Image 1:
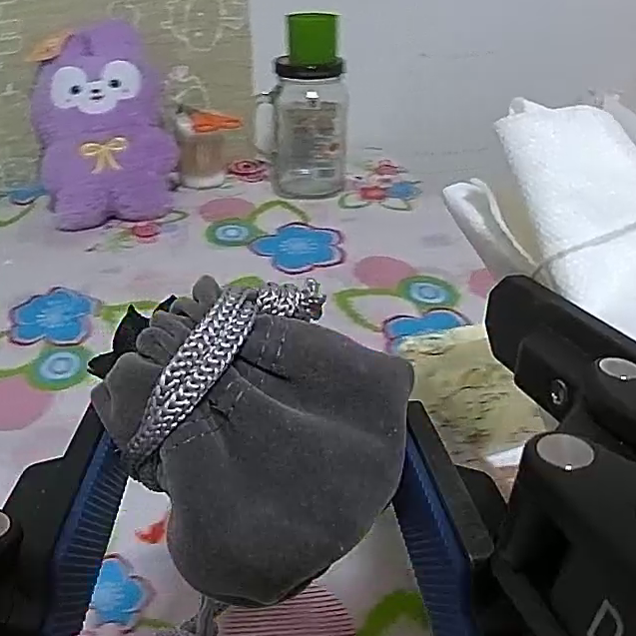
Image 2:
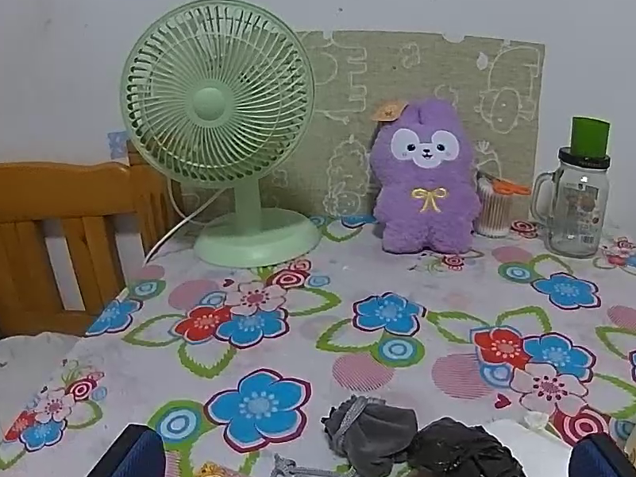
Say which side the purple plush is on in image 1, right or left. left
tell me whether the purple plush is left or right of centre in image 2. right
